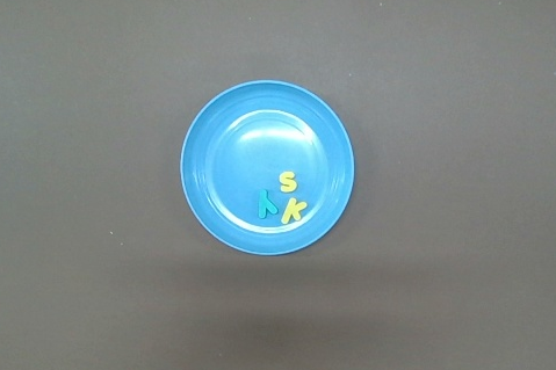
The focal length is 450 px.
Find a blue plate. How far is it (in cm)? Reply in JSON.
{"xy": [211, 191], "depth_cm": 52.9}
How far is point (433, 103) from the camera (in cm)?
52.1
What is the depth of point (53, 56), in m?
0.523
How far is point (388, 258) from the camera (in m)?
0.545
